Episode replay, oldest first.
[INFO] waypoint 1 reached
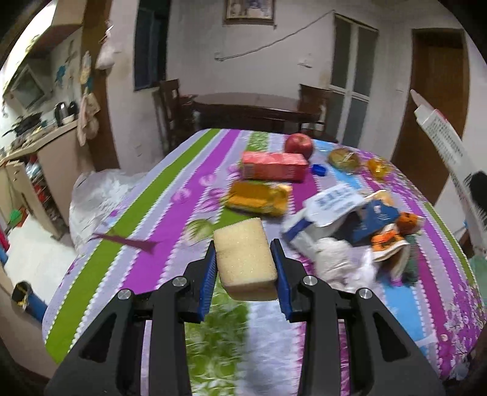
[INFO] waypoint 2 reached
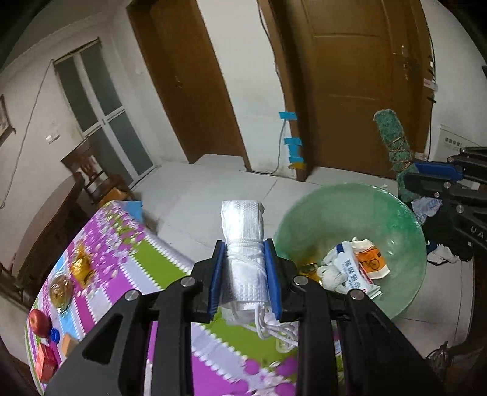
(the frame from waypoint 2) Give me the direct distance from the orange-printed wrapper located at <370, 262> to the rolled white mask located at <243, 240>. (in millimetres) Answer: ~293 millimetres
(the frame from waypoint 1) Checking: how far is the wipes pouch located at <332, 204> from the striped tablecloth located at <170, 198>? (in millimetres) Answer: ~254 millimetres
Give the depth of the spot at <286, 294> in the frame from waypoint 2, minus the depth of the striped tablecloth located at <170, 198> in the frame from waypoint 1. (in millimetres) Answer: -235 millimetres
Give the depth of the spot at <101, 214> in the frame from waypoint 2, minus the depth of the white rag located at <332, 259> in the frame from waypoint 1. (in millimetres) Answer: 289 millimetres
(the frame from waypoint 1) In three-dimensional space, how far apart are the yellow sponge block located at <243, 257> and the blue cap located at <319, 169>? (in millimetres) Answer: ~380 millimetres
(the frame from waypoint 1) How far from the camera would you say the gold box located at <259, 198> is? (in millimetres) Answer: ~297 millimetres
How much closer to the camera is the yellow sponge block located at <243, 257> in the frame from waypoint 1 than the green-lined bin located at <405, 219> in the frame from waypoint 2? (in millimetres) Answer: 119 millimetres
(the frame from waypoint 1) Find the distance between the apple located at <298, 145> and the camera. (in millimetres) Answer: ~422 millimetres
